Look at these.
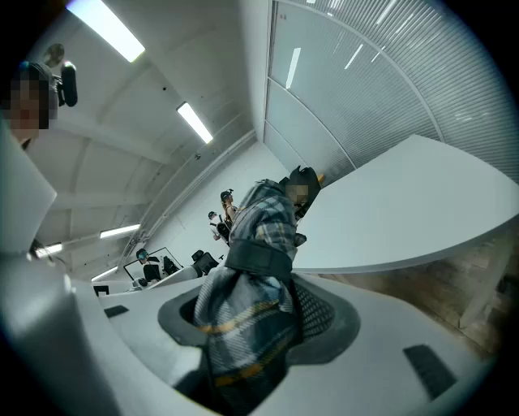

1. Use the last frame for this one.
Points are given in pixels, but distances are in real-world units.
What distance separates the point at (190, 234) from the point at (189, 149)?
I'd say 8.3 ft.
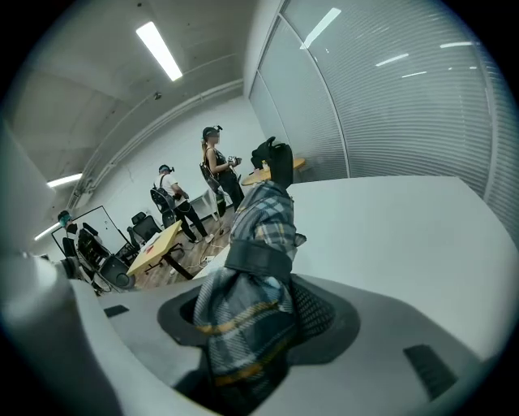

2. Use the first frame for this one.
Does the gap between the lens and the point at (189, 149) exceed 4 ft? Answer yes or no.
yes
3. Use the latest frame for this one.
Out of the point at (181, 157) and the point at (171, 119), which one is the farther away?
The point at (181, 157), I'd say.
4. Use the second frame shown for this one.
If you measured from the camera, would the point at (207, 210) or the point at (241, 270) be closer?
the point at (241, 270)
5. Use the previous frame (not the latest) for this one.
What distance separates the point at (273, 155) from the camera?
Its depth is about 10.9 ft.
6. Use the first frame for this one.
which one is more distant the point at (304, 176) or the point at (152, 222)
The point at (152, 222) is the more distant one.
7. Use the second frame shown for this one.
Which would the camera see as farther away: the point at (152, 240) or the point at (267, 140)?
The point at (152, 240) lies farther out.
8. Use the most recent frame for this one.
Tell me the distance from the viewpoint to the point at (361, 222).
It's about 1.0 ft away.
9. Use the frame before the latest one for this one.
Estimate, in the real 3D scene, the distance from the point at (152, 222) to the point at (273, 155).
I'd say 14.6 ft.
